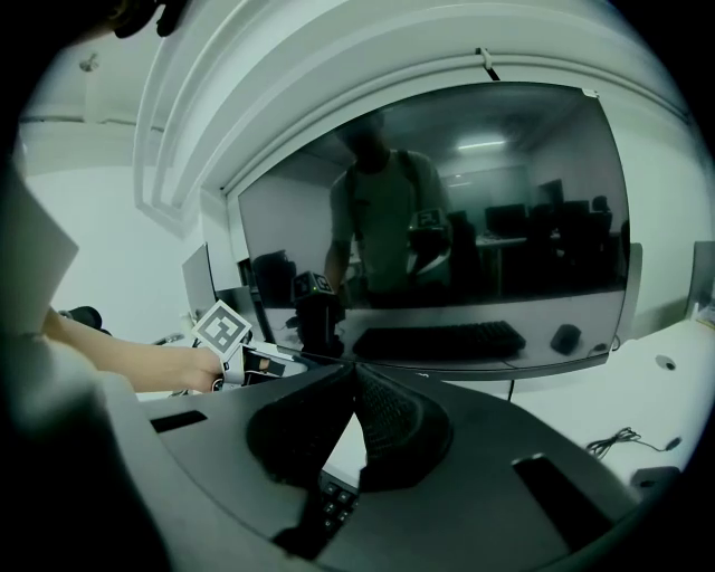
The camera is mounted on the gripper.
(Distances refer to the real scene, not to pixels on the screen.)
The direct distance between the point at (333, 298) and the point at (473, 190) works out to 21.6cm.
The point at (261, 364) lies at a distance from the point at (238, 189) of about 132.3cm.
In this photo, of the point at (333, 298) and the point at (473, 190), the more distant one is the point at (333, 298).
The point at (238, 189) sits 99.1cm from the camera.
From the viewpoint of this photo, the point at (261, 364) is 22.6cm away.
